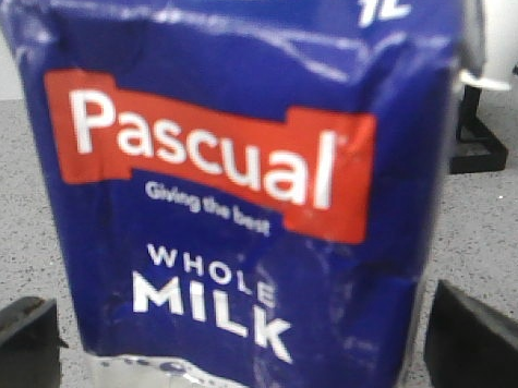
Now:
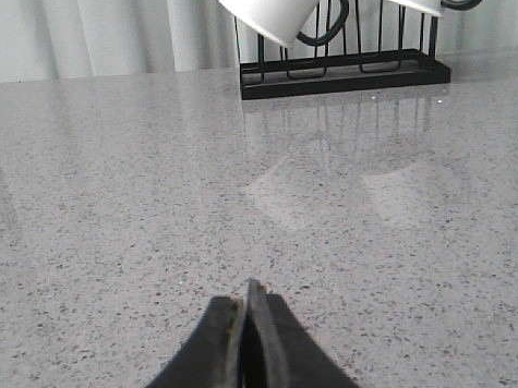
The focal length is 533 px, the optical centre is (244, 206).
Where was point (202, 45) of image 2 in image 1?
hidden
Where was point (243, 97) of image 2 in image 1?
hidden
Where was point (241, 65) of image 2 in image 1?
hidden
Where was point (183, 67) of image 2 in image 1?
hidden
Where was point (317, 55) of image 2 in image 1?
hidden
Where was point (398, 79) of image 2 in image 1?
hidden
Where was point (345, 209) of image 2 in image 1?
out of view
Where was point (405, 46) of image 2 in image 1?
hidden
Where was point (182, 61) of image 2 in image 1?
hidden
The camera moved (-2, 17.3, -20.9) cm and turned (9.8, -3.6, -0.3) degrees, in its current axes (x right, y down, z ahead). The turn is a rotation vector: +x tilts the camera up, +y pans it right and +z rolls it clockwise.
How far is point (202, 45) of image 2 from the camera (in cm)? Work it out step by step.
Same point in image 1: hidden, so can't triangulate
Estimated depth ≈ 74.8 cm
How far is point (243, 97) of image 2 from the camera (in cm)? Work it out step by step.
Same point in image 1: hidden, so can't triangulate
Estimated depth ≈ 58.5 cm
